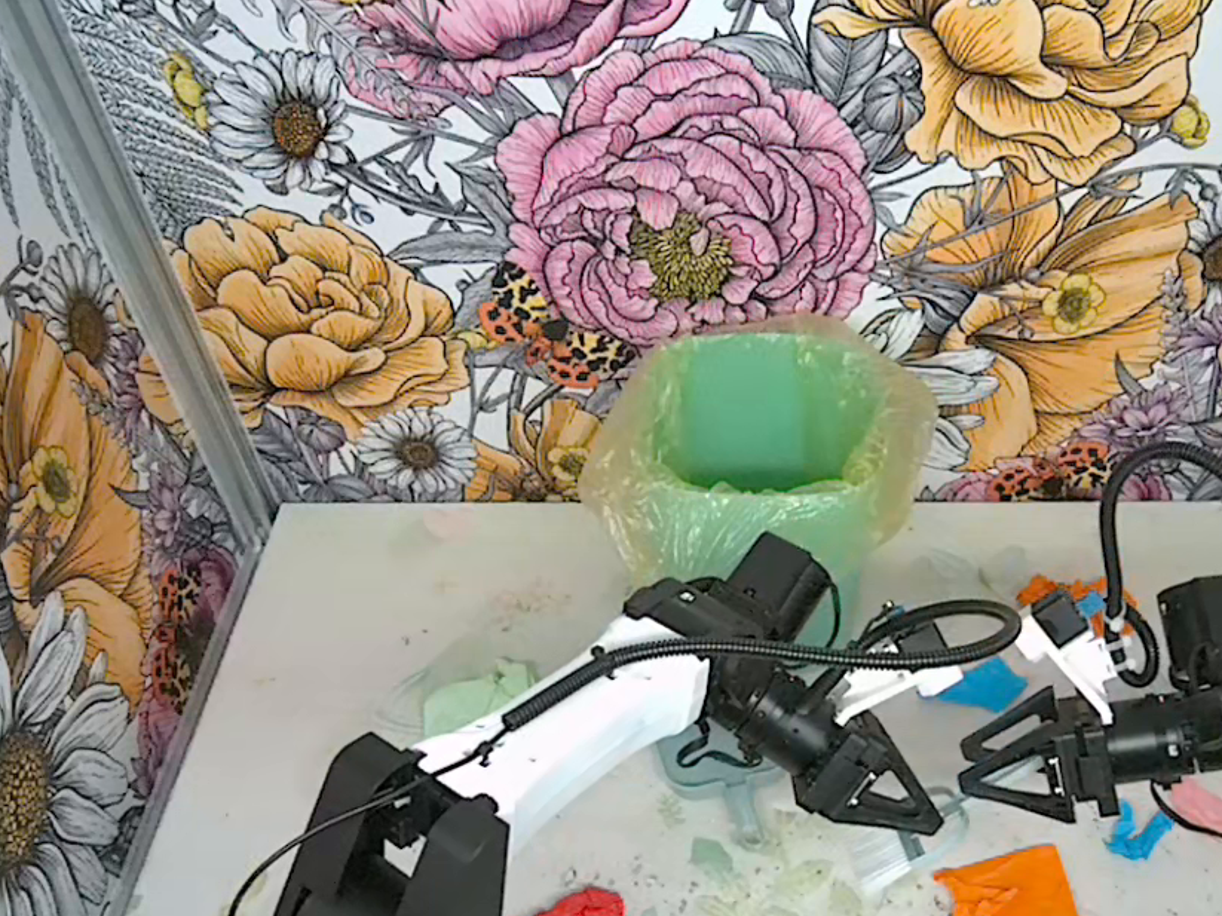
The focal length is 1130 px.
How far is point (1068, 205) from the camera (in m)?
1.004
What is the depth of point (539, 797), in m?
0.553
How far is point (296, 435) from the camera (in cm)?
118.6
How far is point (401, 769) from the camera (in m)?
0.521
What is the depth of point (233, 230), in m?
1.004
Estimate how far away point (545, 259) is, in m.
1.031
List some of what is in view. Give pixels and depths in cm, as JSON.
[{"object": "orange folded paper", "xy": [1007, 901], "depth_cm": 91.3}, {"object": "green plastic trash bin", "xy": [817, 438], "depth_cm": 109.2}]
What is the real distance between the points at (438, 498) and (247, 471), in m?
0.196
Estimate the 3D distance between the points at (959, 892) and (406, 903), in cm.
54.9
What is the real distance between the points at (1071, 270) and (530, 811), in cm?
77.0
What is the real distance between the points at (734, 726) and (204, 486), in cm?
71.3
